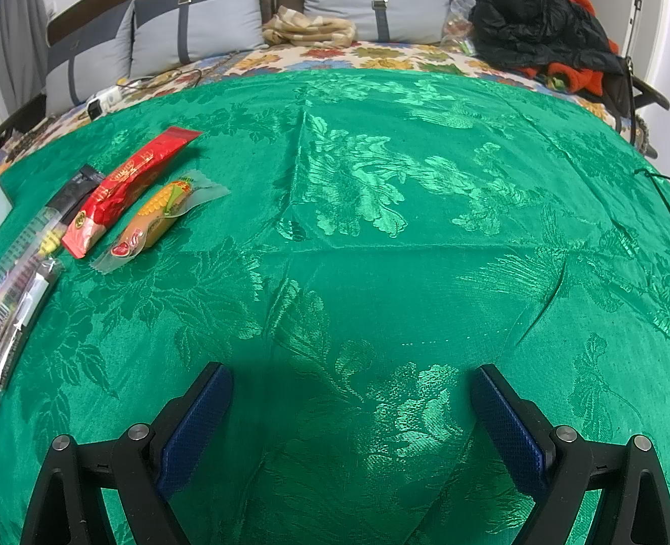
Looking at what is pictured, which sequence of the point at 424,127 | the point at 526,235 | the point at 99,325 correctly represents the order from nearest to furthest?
1. the point at 99,325
2. the point at 526,235
3. the point at 424,127

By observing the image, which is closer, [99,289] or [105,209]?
[99,289]

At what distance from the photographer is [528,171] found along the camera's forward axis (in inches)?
7.96

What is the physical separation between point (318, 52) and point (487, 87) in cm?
62.1

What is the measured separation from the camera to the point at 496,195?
181 mm

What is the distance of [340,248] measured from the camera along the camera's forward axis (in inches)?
6.12

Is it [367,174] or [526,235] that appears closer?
[526,235]

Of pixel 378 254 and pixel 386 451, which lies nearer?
pixel 386 451

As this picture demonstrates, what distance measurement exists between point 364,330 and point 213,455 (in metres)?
0.08

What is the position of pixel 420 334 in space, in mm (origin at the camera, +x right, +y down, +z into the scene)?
(35, 25, 124)

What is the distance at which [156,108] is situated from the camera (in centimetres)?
33.7

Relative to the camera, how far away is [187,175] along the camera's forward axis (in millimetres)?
186

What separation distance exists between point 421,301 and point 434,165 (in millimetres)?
116

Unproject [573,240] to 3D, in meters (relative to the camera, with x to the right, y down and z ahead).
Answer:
(0.151, -0.022, 0.155)

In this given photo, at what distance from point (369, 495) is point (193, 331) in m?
0.10

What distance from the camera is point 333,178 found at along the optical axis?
19.4 centimetres

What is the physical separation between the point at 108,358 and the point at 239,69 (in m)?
0.84

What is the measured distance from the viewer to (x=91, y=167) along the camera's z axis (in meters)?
0.21

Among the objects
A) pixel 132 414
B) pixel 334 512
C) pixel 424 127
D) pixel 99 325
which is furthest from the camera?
pixel 424 127

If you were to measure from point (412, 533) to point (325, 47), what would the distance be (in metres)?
1.07

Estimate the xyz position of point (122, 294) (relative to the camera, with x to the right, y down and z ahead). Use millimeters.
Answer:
(-118, 11, 144)

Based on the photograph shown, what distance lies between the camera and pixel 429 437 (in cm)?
9.7

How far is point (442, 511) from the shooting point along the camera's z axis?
0.259 feet
